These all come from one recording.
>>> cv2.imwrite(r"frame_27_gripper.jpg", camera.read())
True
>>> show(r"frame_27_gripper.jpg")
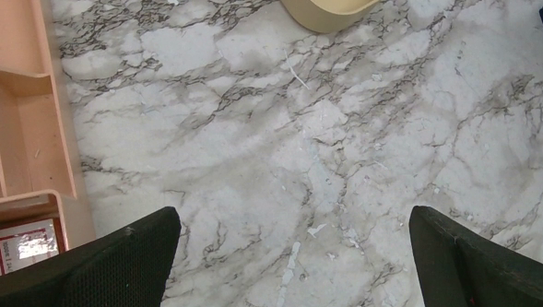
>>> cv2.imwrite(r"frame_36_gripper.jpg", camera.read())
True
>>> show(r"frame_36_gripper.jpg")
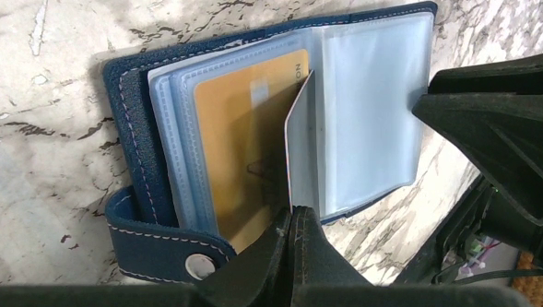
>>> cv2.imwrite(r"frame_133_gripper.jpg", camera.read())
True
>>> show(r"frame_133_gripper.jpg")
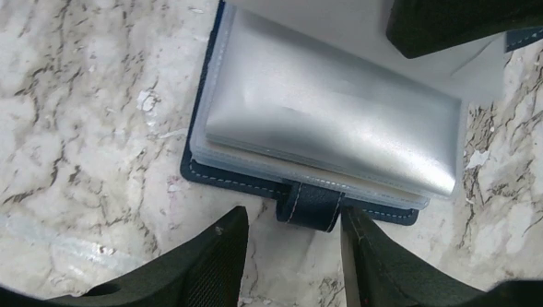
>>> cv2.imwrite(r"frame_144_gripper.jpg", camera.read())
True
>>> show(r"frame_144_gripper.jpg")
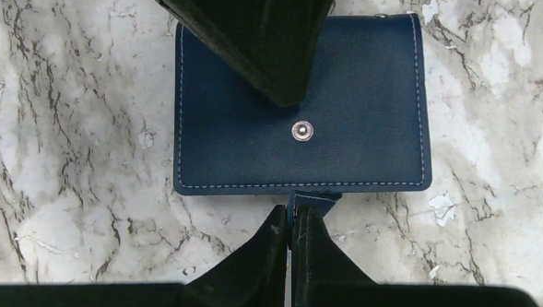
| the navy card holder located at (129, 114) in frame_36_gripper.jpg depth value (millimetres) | 118 |
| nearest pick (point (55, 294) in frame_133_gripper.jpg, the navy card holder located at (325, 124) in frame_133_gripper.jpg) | navy card holder located at (325, 124) in frame_133_gripper.jpg |
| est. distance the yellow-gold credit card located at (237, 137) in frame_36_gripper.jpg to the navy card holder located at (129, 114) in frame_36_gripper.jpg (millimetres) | 37 |
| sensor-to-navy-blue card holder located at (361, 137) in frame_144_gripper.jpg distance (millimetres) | 159 |
